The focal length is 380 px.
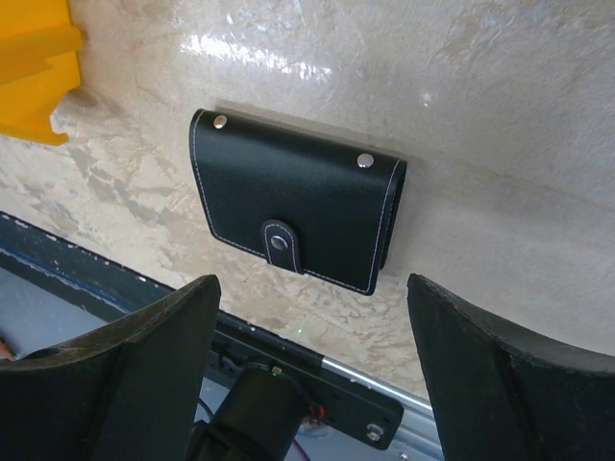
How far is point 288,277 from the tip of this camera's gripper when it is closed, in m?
0.10

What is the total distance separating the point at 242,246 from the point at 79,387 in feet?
0.53

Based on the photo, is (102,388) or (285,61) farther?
(285,61)

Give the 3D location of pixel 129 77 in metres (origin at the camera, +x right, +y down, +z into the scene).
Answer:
(-0.100, -0.086, 0.201)

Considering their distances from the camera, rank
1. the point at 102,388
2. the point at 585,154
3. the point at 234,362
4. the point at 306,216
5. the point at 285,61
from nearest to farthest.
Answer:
the point at 102,388
the point at 585,154
the point at 285,61
the point at 306,216
the point at 234,362

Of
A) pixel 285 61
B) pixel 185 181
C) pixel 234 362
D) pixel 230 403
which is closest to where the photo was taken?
pixel 285 61

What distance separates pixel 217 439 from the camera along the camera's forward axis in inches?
9.87

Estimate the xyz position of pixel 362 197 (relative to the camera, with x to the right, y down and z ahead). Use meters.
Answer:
(0.020, -0.017, 0.160)

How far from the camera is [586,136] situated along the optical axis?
0.13 m

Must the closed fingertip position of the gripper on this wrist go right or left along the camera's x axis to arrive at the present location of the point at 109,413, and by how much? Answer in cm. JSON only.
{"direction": "left", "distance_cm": 3.7}

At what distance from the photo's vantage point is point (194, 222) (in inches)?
10.02

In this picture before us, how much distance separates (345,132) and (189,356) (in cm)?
11.1

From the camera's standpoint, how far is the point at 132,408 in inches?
3.08

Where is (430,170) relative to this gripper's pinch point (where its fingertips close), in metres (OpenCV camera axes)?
(0.051, -0.046, 0.012)

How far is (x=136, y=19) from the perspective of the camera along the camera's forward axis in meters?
0.18

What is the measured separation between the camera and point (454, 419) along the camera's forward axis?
98mm

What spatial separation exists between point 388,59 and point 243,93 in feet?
0.23

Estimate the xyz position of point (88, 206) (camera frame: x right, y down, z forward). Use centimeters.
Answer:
(-18.3, -2.4, 30.3)

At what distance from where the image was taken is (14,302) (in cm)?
54.2

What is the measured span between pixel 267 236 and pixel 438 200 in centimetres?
8.6

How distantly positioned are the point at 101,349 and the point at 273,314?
0.21m

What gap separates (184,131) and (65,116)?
10.1 cm

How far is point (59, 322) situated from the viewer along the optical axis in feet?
1.67

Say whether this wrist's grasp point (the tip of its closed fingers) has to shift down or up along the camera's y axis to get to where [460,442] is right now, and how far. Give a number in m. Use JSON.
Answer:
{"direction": "down", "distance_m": 0.034}

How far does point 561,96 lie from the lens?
0.13 metres

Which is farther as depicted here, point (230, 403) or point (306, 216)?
point (230, 403)

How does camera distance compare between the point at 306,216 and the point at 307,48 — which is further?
the point at 306,216
